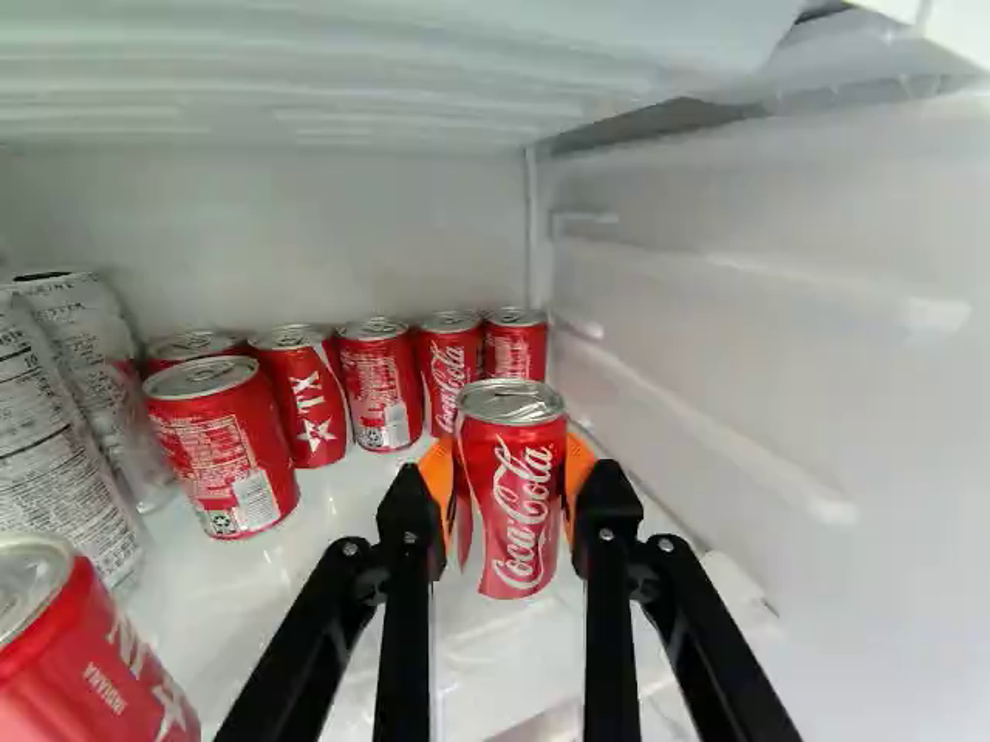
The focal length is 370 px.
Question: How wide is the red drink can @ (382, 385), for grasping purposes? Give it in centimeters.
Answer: Maybe 5.3 cm.

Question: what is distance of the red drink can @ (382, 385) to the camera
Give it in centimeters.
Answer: It's 27.8 cm away.

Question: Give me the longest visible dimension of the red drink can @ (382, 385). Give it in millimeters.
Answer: 106 mm.

